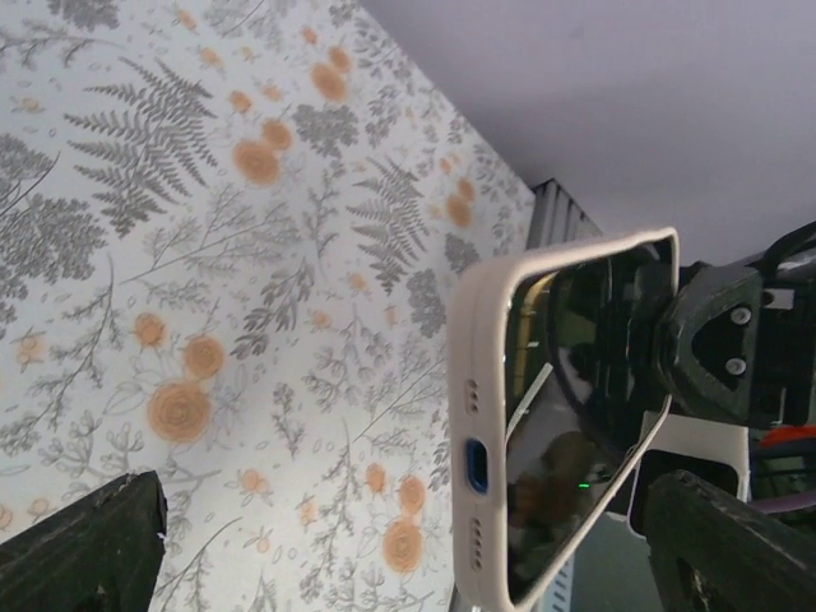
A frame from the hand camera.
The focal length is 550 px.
At what distance from the camera does the beige phone case at x=491, y=281 appear? I need it in cm. Roughly is fine.
Answer: 10 cm
Which way is the beige phone case at x=491, y=281, left or right of the gripper jaws?
Answer: right
What is the vertical displacement of the beige phone case at x=491, y=281 from the gripper axis in the gripper's frame? I need it in cm. Roughly is fine.
Answer: up: 3 cm
